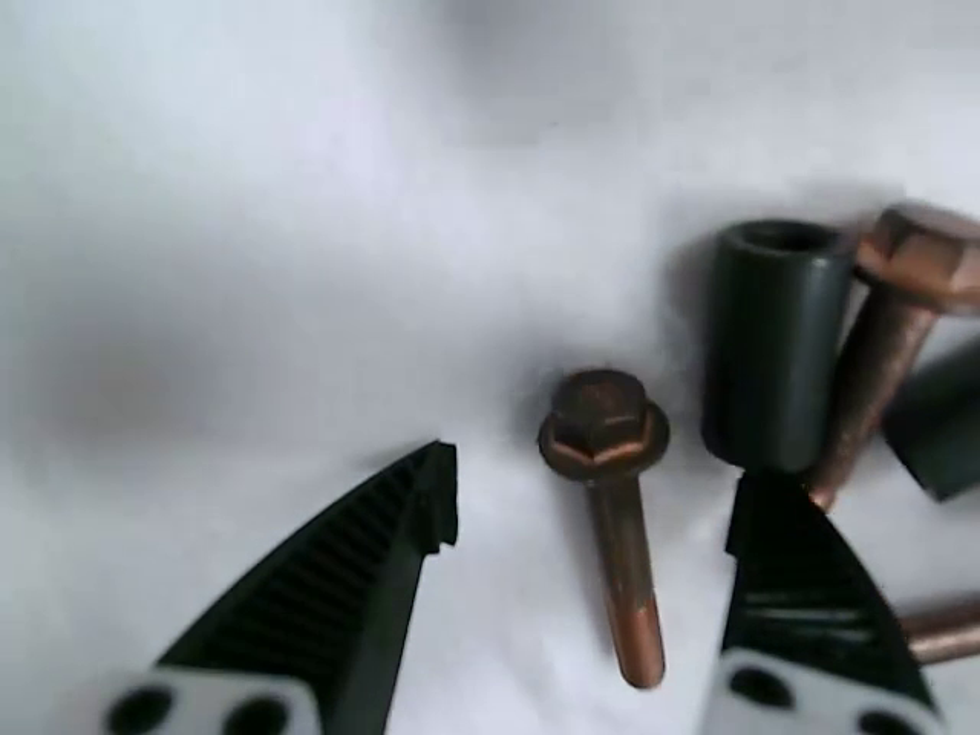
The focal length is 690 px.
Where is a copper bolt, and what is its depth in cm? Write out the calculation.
Pixel: (944, 634)
Opposite edges: (939, 608), (950, 659)
Apparent size = √((950 − 939)² + (659 − 608)²) = 52 px
Physical size ≈ 1.0 cm
Distance = focal length × physical size ÷ apparent size = 690 × 1.0 ÷ 52 = 13.3 cm
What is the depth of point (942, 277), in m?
0.095
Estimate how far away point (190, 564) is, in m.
0.148
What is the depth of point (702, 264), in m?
0.116
